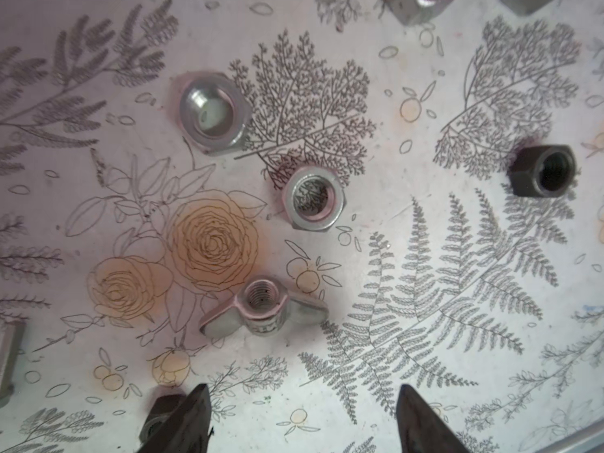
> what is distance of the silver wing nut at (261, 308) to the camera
11.1 cm.
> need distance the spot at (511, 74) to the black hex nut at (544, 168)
4.0 cm.
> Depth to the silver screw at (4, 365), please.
11.2 cm.
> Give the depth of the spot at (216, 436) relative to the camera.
12.9 cm.
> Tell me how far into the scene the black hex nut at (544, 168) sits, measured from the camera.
11.8 cm.
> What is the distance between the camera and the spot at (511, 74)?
11.8 cm.
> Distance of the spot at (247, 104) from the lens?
10.0 cm.
